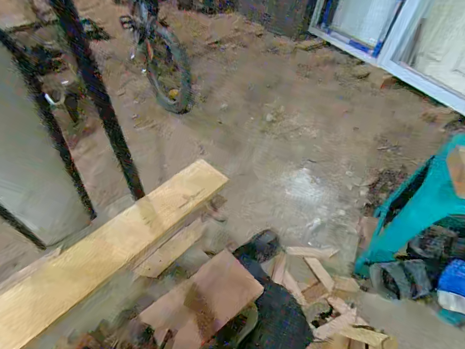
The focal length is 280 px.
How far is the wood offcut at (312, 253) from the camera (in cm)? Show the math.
Edges: (285, 251), (337, 252)
True size ≈ 19.0 cm
Apparent size = √((337 − 285)² + (252 − 251)²) = 52 px
Depth = focal length × true size ÷ apparent size = 280 × 19.0 ÷ 52 = 102.3 cm
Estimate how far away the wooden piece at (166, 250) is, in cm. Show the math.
Edges: (142, 276), (204, 223)
True size ≈ 17.5 cm
Apparent size = √((204 − 142)² + (276 − 223)²) = 82 px
Depth = focal length × true size ÷ apparent size = 280 × 17.5 ÷ 82 = 59.8 cm
